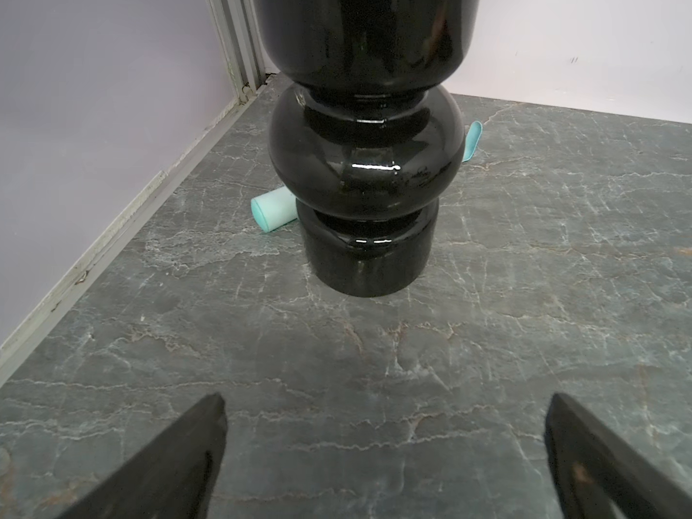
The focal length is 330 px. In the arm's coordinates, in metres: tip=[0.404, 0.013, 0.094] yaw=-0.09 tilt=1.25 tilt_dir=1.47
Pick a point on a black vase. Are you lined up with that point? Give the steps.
Black vase: pixel (364, 158)
Going straight down, the gripper lands at: (374, 473)
Offset right in the picture: about -0.008 m
Offset up in the picture: about 0.097 m
Picture right, in the arm's axes = (cos(yaw), sin(yaw)) = (cos(-0.09), sin(-0.09)) = (0.996, -0.090)
Picture up, in the arm's axes = (-sin(yaw), cos(yaw)) = (0.090, 0.996)
Move = offset right * picture right + offset up * picture up = -0.008 * (0.996, -0.090) + 0.097 * (0.090, 0.996) = (0.001, 0.097) m
New position = tip + move = (0.404, 0.013) + (0.001, 0.097) = (0.405, 0.110) m
Distance to move = sqrt(0.001^2 + 0.097^2) = 0.097 m
Lined up (within 0.02 m)? 0.097 >= 0.02, so no
